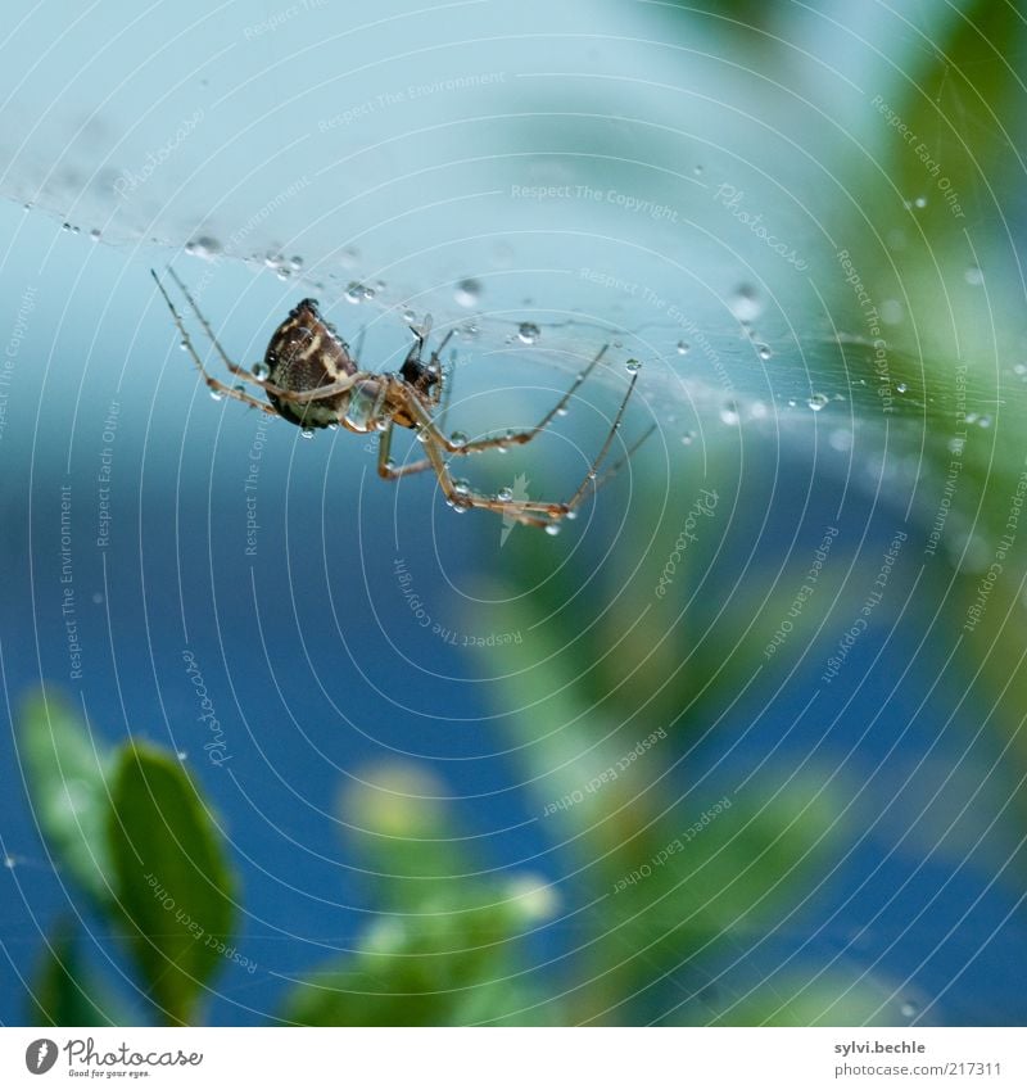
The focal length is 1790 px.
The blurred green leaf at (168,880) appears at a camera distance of 6.2 centimetres.
